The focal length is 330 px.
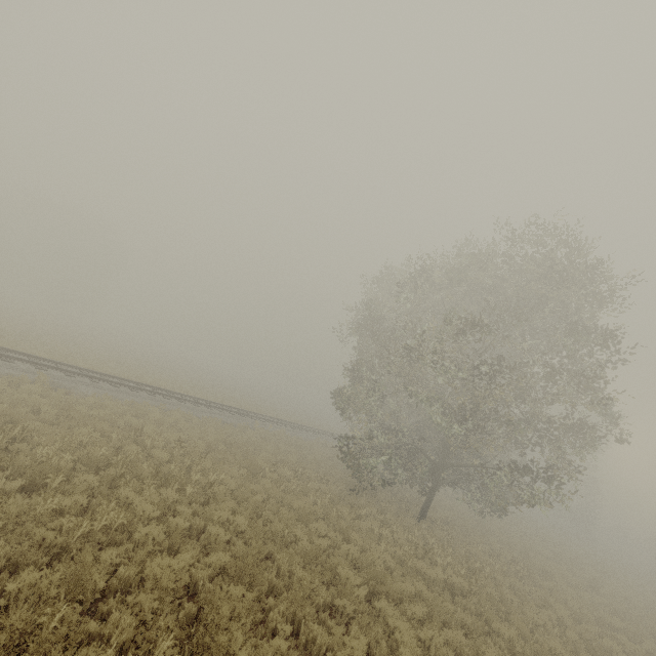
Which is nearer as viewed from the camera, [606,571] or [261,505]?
[261,505]

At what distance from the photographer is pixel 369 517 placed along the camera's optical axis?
15.1 meters

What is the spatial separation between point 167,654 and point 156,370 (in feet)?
103

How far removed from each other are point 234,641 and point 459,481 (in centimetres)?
1943

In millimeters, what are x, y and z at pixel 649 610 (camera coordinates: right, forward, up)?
(18782, 19172, -16506)

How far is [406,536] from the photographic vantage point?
14.0m

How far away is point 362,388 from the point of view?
64.0 ft

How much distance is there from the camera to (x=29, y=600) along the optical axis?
4.66m

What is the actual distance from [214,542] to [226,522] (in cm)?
84

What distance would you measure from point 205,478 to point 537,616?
41.3ft

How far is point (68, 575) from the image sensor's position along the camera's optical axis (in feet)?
17.6

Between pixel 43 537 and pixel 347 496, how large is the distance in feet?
40.9

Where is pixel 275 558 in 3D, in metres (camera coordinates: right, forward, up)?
(-1.41, 8.73, -6.13)

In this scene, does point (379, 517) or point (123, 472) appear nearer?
point (123, 472)

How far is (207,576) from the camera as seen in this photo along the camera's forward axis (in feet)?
22.4

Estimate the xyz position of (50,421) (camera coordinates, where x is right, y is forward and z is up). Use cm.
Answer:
(-982, 1162, -332)

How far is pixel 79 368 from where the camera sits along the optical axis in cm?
1841

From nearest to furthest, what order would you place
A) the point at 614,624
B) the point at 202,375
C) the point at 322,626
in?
the point at 322,626, the point at 614,624, the point at 202,375

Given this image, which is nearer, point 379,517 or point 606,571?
point 379,517

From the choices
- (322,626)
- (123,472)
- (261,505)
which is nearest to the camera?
(322,626)

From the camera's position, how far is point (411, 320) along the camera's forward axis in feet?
64.1
